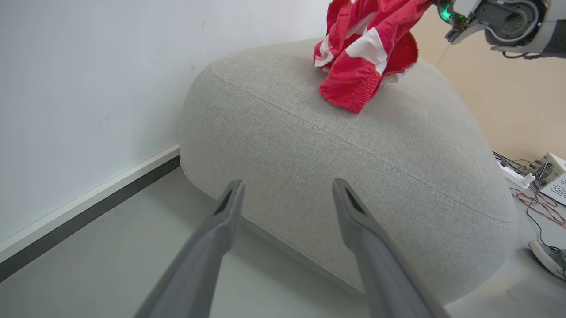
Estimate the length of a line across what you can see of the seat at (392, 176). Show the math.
Real size ≈ 52.3 cm
Edge pixels: (180, 130), (513, 203)
Apparent size = √((513 - 180)² + (203 - 130)²) = 341 px
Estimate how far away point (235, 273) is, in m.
0.42
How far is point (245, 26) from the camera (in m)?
0.56
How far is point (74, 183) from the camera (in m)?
0.36
